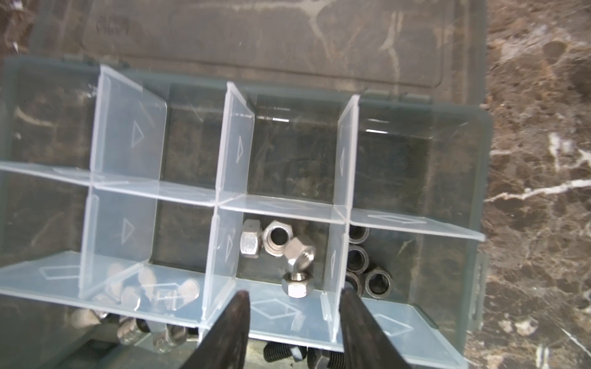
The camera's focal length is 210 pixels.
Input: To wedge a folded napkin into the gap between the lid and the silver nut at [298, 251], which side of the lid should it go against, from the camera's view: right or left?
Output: left
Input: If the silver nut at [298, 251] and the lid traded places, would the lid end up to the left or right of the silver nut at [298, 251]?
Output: left
